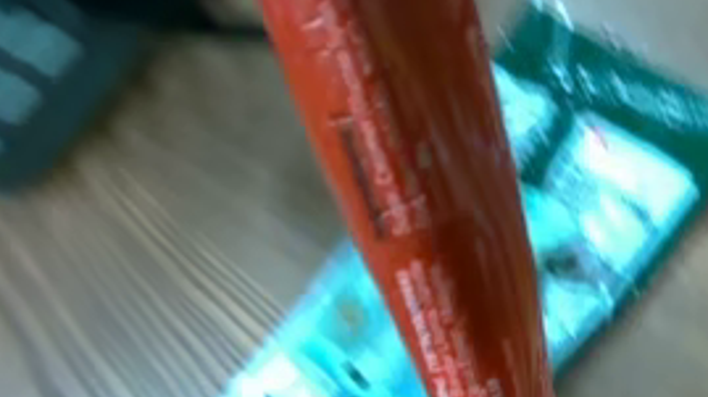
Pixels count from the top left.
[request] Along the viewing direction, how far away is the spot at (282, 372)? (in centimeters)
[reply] 41.5 cm
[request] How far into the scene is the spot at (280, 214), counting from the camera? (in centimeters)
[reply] 46.8 cm
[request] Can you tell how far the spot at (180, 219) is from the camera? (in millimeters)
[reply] 501 mm
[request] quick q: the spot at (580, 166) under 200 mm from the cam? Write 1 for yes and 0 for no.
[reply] 0
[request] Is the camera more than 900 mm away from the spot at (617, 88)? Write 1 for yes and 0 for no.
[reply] 0
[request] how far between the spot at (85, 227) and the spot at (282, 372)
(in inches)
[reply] 7.2 in
